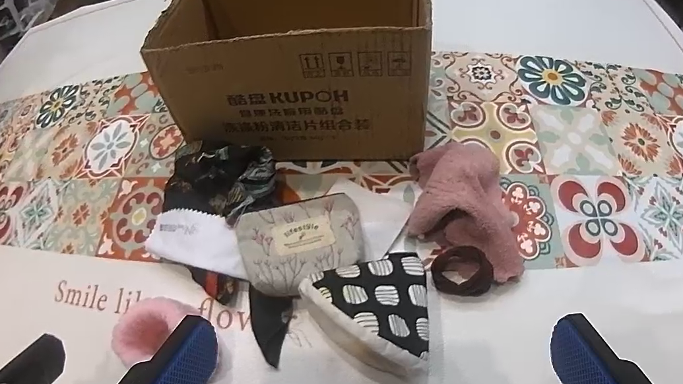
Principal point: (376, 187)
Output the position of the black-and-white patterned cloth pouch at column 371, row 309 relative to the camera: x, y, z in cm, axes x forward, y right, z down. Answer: (26.0, -0.7, 7.1)
